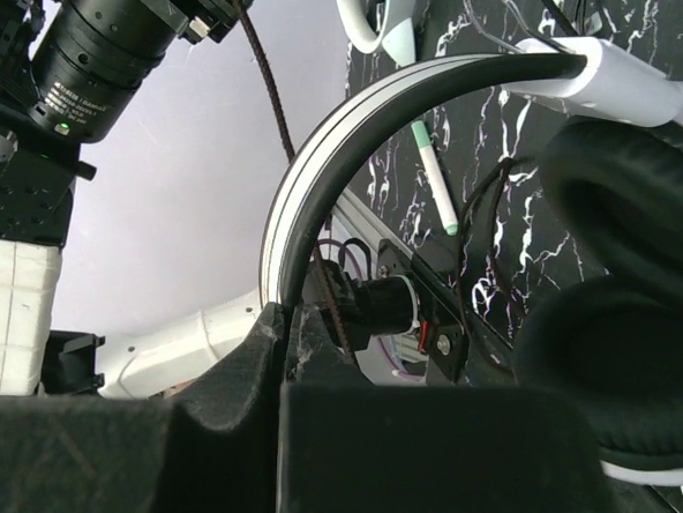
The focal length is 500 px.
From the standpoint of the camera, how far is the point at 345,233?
75.4 centimetres

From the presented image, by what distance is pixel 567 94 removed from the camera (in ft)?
0.50

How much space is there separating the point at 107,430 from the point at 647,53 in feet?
1.05

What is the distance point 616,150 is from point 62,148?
0.30 meters

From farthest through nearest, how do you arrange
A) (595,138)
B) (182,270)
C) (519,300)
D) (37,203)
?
(182,270) → (519,300) → (37,203) → (595,138)

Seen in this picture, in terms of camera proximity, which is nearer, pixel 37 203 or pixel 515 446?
pixel 515 446

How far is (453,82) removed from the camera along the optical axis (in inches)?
5.47

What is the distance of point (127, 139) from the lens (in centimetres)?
66.0

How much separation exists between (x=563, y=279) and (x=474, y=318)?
12.3 cm

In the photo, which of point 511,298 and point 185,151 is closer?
point 511,298

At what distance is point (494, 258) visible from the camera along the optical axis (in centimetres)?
41.4

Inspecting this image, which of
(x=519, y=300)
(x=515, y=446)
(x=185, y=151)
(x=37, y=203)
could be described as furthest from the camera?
(x=185, y=151)

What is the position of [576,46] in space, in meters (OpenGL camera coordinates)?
(0.071, 0.063, -0.153)

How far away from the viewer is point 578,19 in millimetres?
311

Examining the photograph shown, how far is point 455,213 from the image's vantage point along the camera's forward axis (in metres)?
0.47

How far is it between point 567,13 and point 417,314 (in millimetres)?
306

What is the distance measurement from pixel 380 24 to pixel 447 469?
615 mm

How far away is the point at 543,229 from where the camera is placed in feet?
1.18

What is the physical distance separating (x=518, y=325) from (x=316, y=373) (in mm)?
341

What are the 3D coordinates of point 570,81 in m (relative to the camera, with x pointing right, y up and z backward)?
(0.068, 0.052, -0.152)

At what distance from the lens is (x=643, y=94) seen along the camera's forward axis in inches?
6.20

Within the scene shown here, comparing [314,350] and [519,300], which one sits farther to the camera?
[519,300]

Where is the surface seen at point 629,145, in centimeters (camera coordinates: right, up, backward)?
(9.8, 3.8, -17.5)
